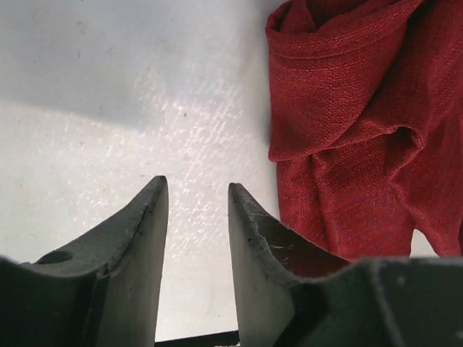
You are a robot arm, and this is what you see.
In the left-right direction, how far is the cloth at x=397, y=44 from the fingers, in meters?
right by 0.074 m
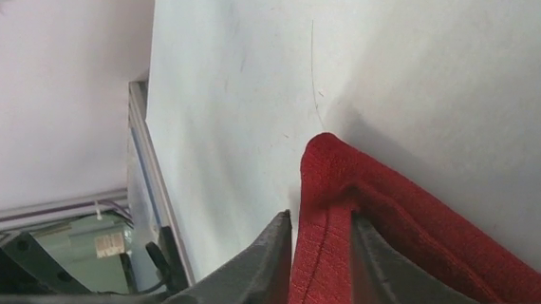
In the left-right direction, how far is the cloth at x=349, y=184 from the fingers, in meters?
right by 0.011 m
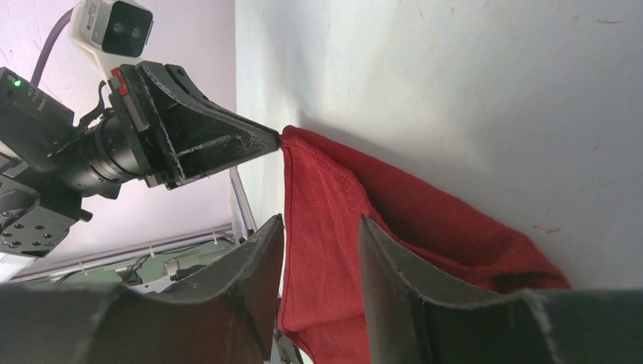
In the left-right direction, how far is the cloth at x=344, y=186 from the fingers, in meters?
right by 0.014 m
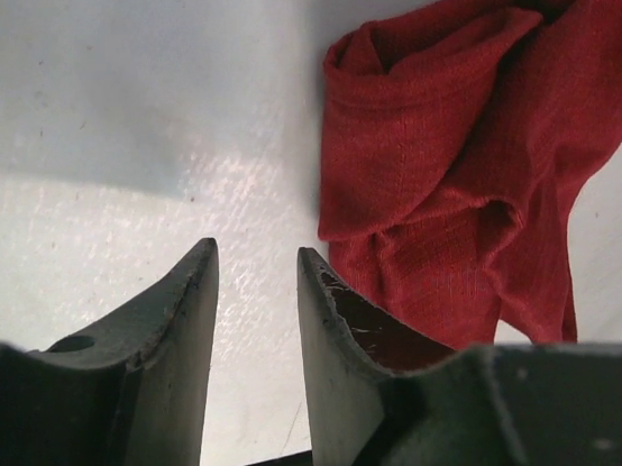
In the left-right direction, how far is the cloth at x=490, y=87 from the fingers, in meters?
right by 0.068 m
